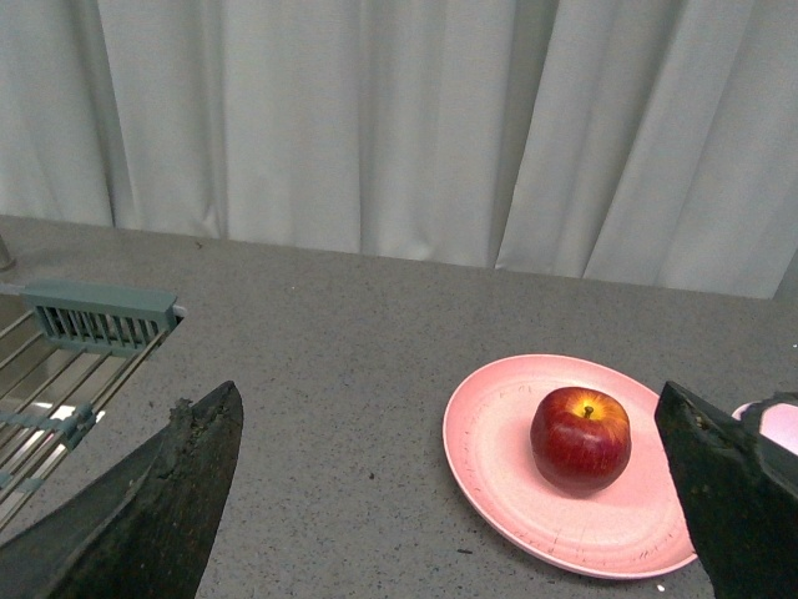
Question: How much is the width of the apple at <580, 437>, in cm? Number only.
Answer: 7.2

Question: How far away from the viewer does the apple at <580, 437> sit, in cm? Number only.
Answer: 36.7

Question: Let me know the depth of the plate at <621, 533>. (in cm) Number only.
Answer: 37.9

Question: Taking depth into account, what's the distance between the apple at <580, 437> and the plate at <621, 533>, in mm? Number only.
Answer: 86

